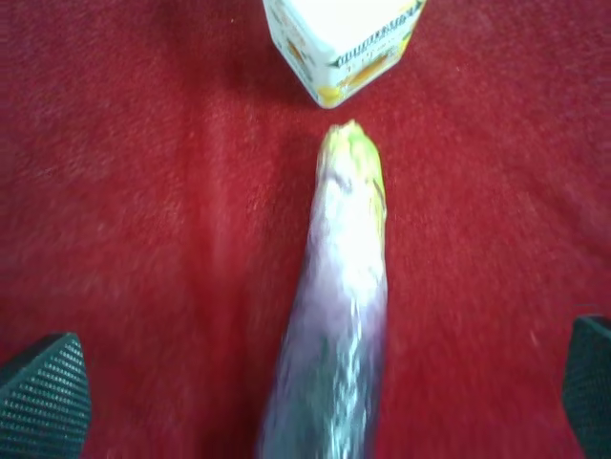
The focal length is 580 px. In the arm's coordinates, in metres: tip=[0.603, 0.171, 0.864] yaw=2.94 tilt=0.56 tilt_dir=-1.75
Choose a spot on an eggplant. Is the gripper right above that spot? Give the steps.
Eggplant: pixel (338, 315)
Where the gripper would land: (323, 346)
Gap right in the picture ~ 0.006 m
Gap up in the picture ~ 0.010 m
Picture right, in the arm's axes = (cos(yaw), sin(yaw)) = (cos(2.94), sin(2.94)) = (-0.980, 0.200)
Picture up, in the arm's axes = (-sin(yaw), cos(yaw)) = (-0.200, -0.980)
Move = gap right * picture right + gap up * picture up = 0.006 * (-0.980, 0.200) + 0.010 * (-0.200, -0.980) = (-0.008, -0.009) m
New position = tip + move = (0.603, 0.171) + (-0.008, -0.009) = (0.595, 0.162) m
Distance to move = sqrt((-0.008)**2 + (-0.009)**2) = 0.012 m
Lined up (within 0.02 m)? 0.012 < 0.02, so yes
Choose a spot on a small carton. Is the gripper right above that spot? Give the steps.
Small carton: pixel (344, 43)
Where the gripper would land: (323, 346)
Gap right in the picture ~ 0.009 m
Gap up in the picture ~ 0.088 m
Picture right, in the arm's axes = (cos(yaw), sin(yaw)) = (cos(2.94), sin(2.94)) = (-0.980, 0.200)
Picture up, in the arm's axes = (-sin(yaw), cos(yaw)) = (-0.200, -0.980)
Move = gap right * picture right + gap up * picture up = 0.009 * (-0.980, 0.200) + 0.088 * (-0.200, -0.980) = (-0.026, -0.084) m
New position = tip + move = (0.603, 0.171) + (-0.026, -0.084) = (0.577, 0.087) m
Distance to move = sqrt((-0.026)**2 + (-0.084)**2) = 0.088 m
Lined up (within 0.02 m)? 0.088 >= 0.02, so no
